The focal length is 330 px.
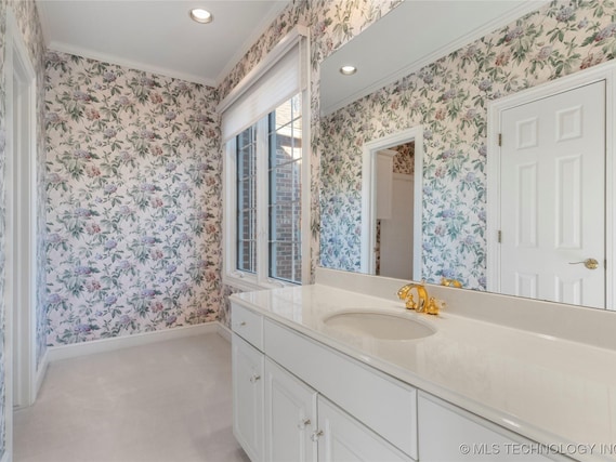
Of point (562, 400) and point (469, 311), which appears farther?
point (469, 311)

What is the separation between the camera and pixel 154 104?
320cm

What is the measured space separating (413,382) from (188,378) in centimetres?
222

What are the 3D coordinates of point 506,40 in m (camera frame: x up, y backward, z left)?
(0.61, -1.05, -0.63)

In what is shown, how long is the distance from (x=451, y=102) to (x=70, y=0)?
257cm

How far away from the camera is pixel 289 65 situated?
2138 millimetres

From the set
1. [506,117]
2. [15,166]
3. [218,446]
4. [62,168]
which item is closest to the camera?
[506,117]

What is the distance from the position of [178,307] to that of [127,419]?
4.76ft

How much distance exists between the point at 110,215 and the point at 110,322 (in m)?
0.98

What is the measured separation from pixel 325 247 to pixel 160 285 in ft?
6.88

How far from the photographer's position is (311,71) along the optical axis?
1960mm

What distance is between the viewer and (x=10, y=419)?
5.08 feet

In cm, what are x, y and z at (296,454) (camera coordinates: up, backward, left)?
(-78, -115, 4)

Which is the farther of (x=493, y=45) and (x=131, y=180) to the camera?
(x=131, y=180)

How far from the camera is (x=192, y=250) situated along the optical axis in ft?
11.2

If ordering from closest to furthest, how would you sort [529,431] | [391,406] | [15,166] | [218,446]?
[529,431]
[391,406]
[218,446]
[15,166]

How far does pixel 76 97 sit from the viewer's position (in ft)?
9.42

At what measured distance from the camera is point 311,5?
2000 millimetres

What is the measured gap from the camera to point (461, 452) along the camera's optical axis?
639 mm

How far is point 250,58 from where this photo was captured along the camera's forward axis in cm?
274

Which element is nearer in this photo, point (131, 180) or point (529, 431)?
point (529, 431)

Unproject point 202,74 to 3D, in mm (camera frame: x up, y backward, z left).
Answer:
(1558, -3304, 1041)

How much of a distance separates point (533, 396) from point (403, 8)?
150cm
